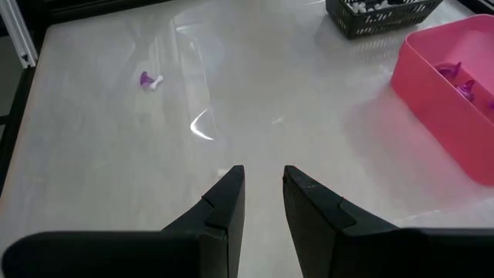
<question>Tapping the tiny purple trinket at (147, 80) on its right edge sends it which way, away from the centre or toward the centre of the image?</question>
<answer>away from the centre</answer>
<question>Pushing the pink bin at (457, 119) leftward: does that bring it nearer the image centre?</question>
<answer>yes</answer>
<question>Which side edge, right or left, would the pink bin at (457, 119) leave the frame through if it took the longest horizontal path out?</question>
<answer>left</answer>
